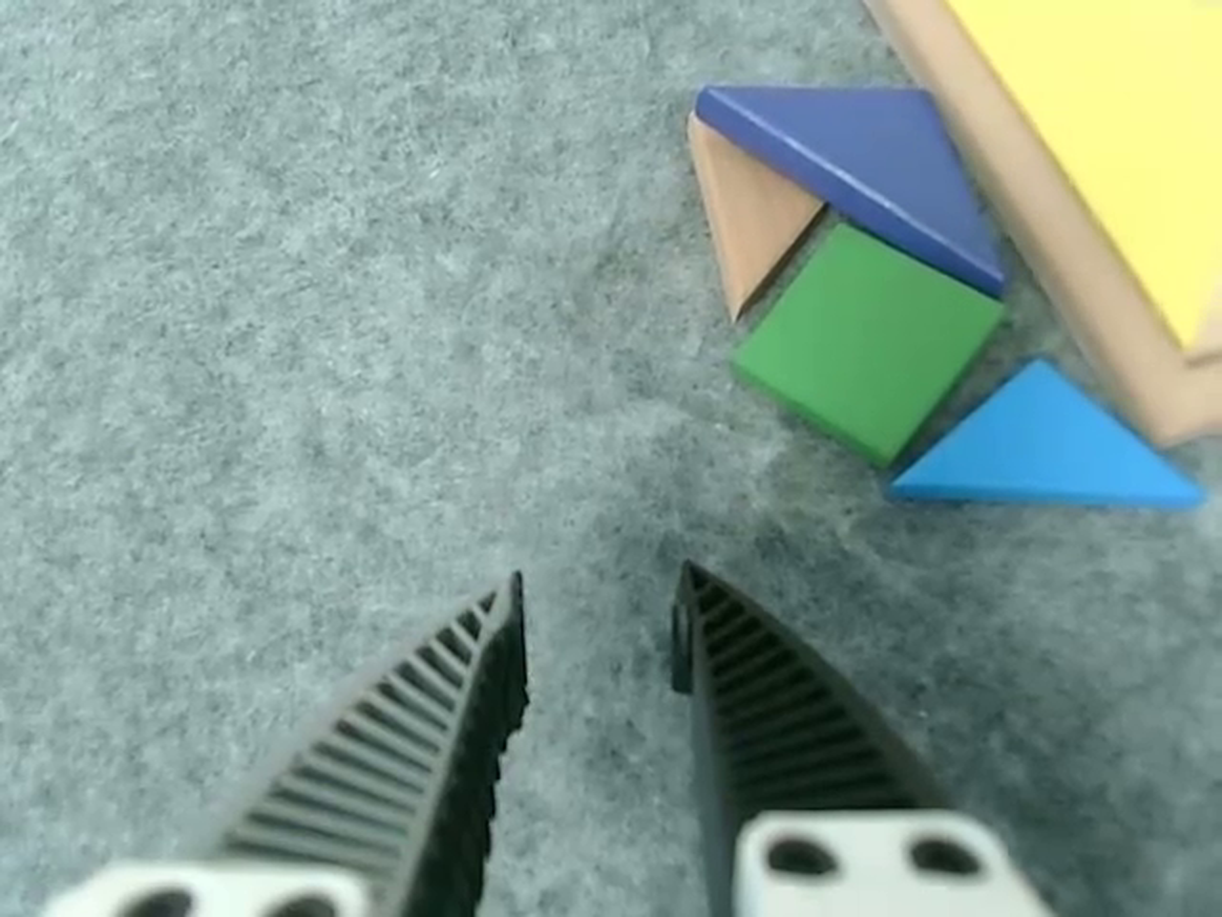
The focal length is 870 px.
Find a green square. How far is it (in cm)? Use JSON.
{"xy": [869, 339], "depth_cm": 14.8}
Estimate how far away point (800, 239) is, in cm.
16.3
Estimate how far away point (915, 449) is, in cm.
14.9
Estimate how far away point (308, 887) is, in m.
0.069
